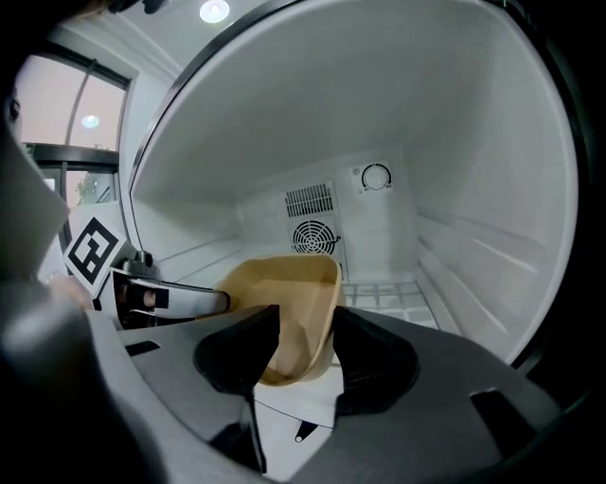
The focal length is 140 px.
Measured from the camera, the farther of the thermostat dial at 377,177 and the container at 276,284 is the thermostat dial.
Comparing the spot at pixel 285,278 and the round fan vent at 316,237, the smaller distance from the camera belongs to the spot at pixel 285,278.
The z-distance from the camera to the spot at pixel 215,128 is 85 mm.
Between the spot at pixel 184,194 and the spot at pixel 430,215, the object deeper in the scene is the spot at pixel 184,194.
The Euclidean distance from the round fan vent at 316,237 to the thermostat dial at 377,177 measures 140 mm.
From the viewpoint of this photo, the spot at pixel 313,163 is 220 mm away.
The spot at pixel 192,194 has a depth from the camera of 206 mm.
